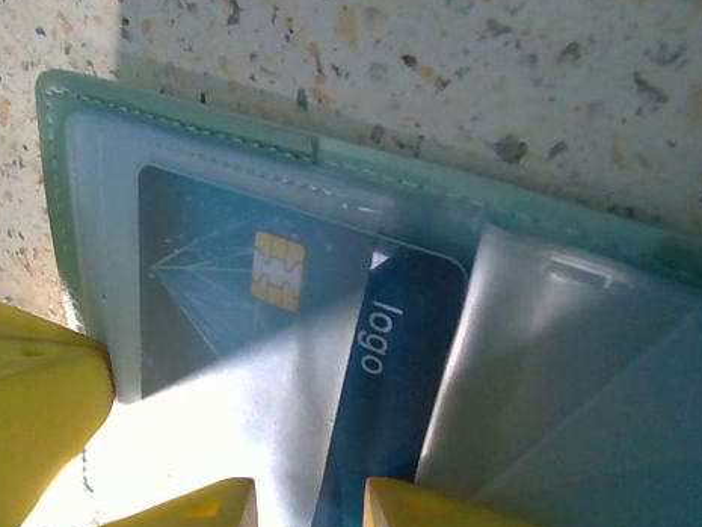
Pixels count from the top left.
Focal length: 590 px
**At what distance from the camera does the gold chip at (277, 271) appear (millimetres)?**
87 mm.

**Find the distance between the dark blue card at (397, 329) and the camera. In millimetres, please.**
79 mm.

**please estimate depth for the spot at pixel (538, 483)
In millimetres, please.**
76 mm.

